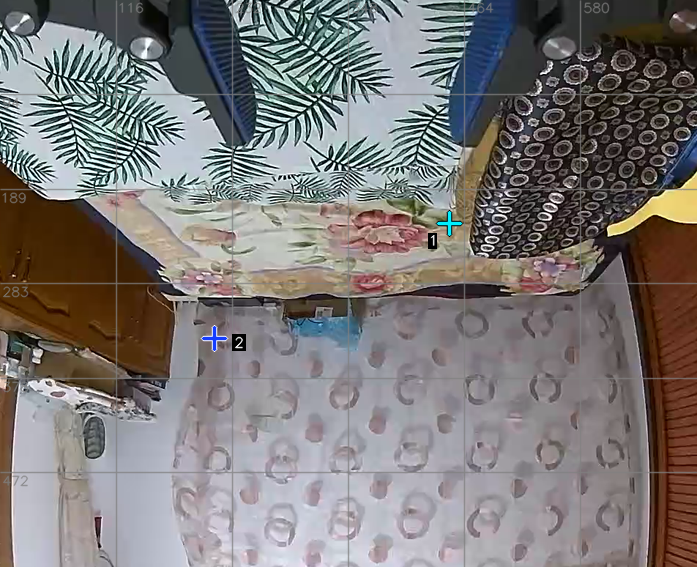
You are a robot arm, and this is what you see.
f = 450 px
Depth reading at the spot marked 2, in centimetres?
223 centimetres.
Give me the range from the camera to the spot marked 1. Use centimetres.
110 centimetres.
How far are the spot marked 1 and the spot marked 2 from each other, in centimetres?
152 centimetres.
